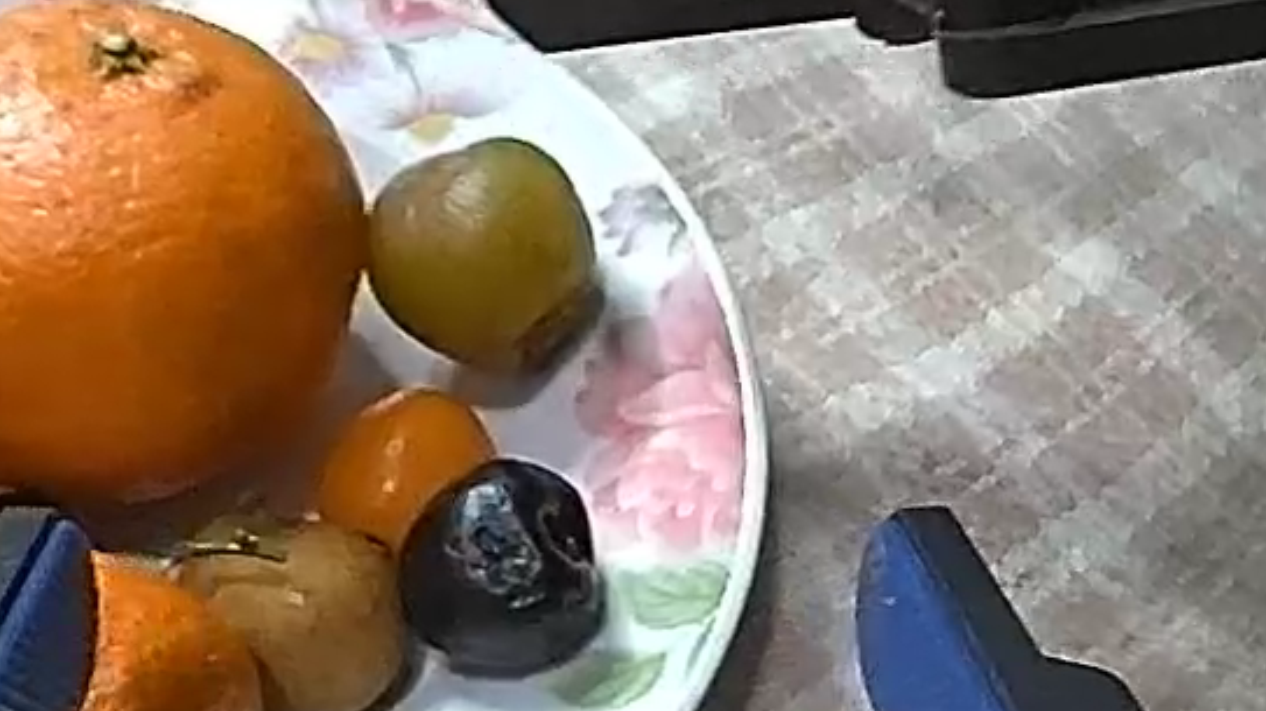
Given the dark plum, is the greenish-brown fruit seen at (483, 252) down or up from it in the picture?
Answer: Up
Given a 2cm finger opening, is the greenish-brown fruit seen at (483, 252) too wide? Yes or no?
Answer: Yes
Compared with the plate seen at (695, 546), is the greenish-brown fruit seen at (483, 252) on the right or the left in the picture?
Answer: Left
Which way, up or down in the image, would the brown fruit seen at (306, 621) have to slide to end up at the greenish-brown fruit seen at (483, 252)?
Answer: Up
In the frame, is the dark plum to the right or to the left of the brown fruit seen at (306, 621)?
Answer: Right
